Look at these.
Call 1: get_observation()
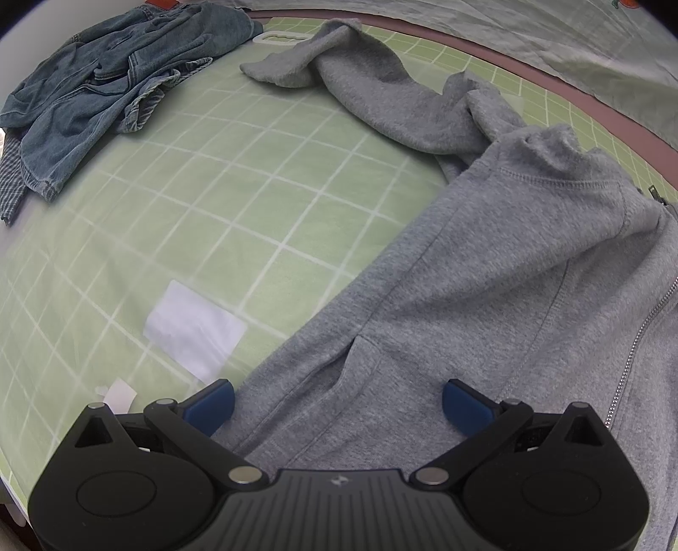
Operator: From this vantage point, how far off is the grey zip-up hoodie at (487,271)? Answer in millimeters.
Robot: 132 millimetres
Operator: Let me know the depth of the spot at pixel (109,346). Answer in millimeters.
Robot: 158 millimetres
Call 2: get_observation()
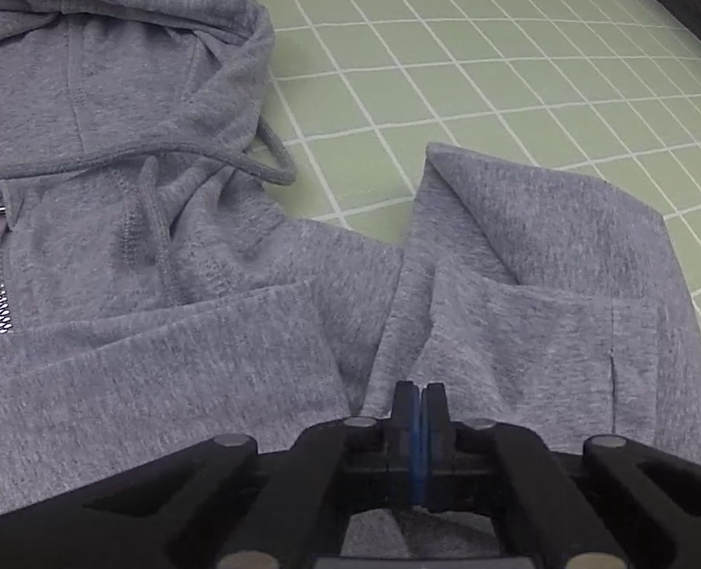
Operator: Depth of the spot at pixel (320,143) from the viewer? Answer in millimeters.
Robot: 276 millimetres
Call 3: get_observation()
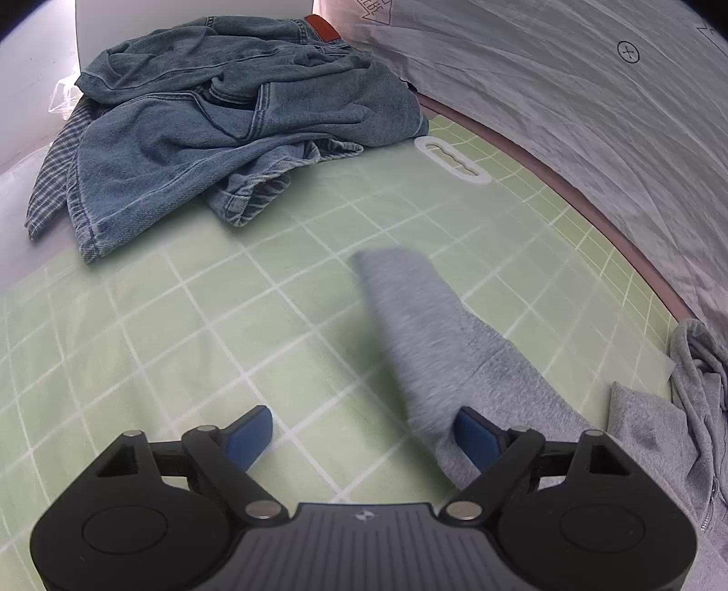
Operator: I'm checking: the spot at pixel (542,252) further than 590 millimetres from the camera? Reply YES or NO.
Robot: NO
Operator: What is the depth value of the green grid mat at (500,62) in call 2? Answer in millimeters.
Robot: 348 millimetres
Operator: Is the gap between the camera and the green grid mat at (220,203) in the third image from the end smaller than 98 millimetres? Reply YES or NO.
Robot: NO
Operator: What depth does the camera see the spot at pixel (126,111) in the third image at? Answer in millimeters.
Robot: 224 millimetres
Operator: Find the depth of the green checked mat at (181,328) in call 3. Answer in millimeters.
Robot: 175 millimetres
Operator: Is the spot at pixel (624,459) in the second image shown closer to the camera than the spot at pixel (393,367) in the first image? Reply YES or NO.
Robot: YES
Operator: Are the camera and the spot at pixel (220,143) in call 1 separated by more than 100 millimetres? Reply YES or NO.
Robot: YES
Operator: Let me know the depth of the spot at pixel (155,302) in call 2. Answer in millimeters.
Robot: 175 millimetres
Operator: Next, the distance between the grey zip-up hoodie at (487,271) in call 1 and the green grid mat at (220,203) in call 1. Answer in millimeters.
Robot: 170 millimetres
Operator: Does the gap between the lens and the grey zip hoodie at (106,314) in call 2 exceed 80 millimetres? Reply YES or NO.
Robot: YES
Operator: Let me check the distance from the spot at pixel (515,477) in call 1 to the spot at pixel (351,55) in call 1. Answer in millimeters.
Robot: 328 millimetres
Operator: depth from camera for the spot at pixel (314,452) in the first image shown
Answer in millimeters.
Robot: 131 millimetres
